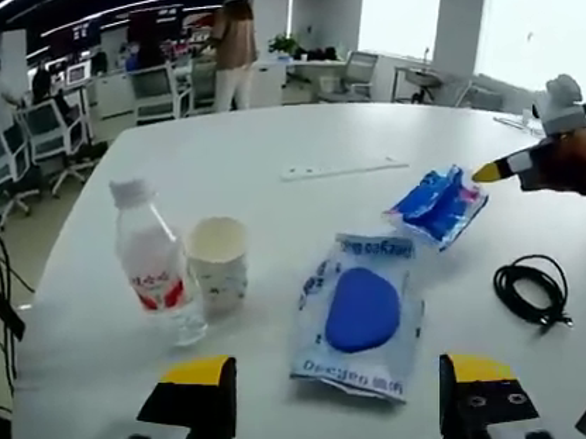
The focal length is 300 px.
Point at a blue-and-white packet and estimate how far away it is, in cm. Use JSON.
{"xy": [378, 372], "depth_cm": 24.0}
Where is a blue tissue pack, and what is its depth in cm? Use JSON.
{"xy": [440, 206], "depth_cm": 35.1}
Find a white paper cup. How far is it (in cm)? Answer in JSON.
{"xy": [219, 262], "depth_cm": 24.4}
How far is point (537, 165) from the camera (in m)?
0.290
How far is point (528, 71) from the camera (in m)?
1.957
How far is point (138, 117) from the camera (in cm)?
209.8
